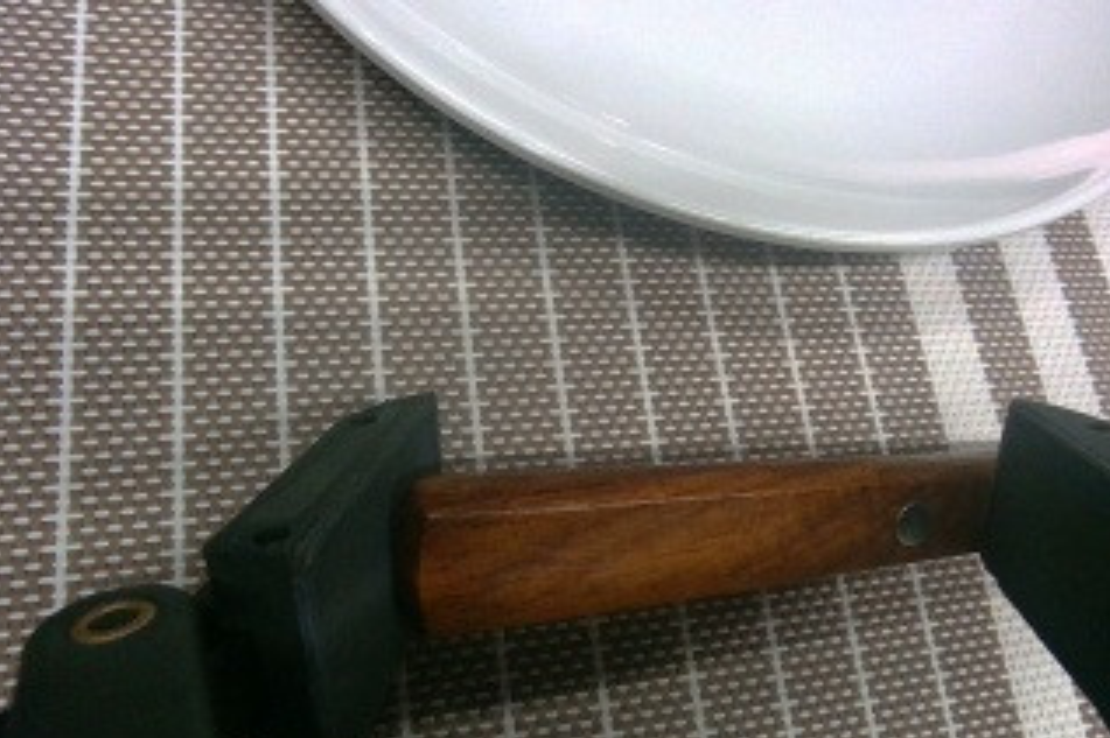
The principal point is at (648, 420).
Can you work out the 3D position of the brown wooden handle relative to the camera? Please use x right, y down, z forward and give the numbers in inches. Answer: (-0.4, 0.5, 3.0)
